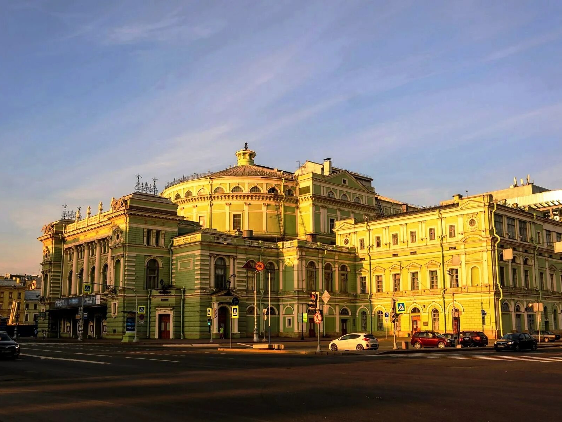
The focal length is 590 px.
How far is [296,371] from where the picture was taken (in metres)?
25.6

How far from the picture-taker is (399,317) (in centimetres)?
7482

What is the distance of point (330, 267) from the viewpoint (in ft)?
255

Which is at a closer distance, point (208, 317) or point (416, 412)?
point (416, 412)

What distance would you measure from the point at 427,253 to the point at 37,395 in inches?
2354

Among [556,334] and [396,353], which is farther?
[556,334]

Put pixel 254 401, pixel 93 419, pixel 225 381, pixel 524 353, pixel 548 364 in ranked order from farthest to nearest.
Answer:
pixel 524 353
pixel 548 364
pixel 225 381
pixel 254 401
pixel 93 419

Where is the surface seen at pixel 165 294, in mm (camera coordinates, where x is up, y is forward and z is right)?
(-10059, 71241, -13925)

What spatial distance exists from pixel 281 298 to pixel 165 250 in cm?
1597

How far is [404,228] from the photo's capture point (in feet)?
246

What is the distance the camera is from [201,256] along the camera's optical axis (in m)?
69.4

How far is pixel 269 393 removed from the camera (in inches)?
704

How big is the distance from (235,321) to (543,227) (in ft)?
133

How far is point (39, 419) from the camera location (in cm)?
1372

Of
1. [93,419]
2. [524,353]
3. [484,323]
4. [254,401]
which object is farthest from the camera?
[484,323]

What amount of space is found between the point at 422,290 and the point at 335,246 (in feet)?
44.6

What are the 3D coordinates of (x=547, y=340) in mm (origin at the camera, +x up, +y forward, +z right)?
(-13442, 62259, 27708)

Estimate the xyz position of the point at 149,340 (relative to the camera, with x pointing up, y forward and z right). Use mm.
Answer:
(-14601, 66342, -14837)

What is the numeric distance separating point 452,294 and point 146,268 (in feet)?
120

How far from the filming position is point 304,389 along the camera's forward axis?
18805 millimetres

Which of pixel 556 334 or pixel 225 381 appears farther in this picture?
pixel 556 334

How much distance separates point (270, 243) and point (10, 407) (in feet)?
204

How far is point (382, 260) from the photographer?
254 feet
